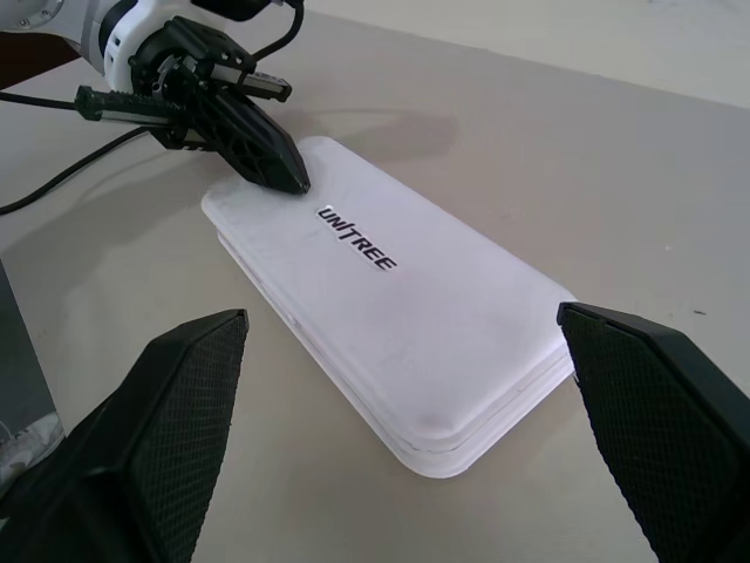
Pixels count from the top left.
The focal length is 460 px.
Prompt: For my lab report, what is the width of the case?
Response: 3.7 inches

